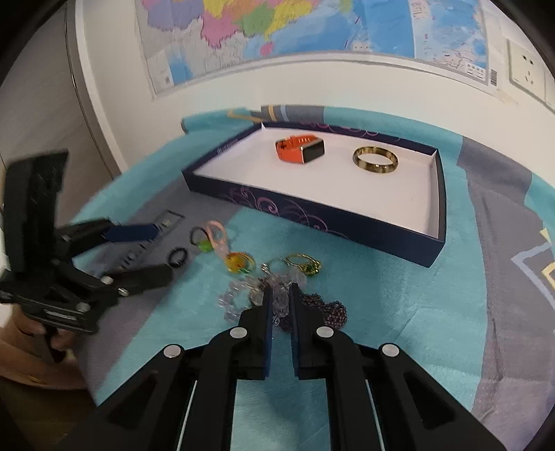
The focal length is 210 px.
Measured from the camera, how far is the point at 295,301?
3.86 inches

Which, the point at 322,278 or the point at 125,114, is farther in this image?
the point at 125,114

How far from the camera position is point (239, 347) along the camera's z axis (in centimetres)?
6.8

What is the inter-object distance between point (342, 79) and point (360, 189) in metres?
0.24

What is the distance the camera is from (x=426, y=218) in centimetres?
17.2

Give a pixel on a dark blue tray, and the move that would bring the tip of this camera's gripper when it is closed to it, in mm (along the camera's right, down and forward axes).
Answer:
(312,221), offset (27, -51, 51)

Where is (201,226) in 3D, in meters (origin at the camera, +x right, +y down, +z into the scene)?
(-0.082, -0.013, 0.214)

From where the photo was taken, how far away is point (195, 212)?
0.23 meters

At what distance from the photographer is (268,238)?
0.19 meters

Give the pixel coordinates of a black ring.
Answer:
(178, 256)

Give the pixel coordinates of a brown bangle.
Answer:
(375, 158)

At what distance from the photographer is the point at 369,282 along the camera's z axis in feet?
0.47

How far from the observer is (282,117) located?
377mm

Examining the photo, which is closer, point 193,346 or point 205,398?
point 205,398

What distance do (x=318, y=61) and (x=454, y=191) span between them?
0.31m

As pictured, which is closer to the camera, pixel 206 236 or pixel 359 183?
pixel 206 236

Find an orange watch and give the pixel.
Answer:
[300,149]

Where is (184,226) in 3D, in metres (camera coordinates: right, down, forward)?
(-0.106, -0.014, 0.219)

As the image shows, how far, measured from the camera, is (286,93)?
35.6cm

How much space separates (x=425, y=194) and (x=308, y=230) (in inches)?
5.72

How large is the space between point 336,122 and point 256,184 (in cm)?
20.9
